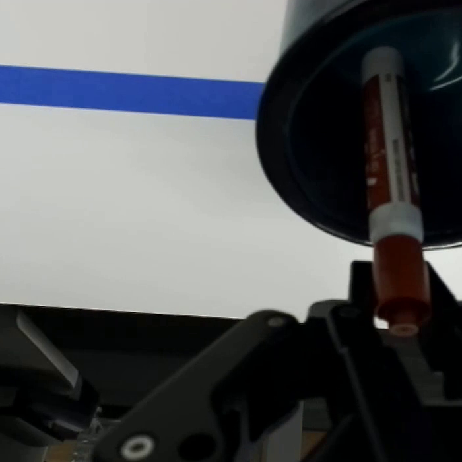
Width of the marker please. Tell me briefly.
0.6 inches or so.
